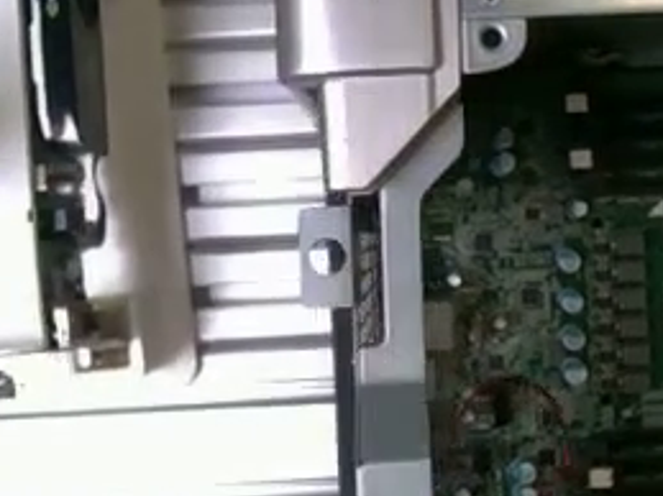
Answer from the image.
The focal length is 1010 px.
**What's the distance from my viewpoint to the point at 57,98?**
around 33 cm

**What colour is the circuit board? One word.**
Green

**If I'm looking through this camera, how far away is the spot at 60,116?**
around 33 cm

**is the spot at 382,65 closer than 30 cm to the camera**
yes

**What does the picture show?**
A close view of a green circuit board with small electronic parts, next to silvery metal and grey panels that look like the inside of a computer or server.

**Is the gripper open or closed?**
It can't be told, as no gripper is clearly visible in the photo.

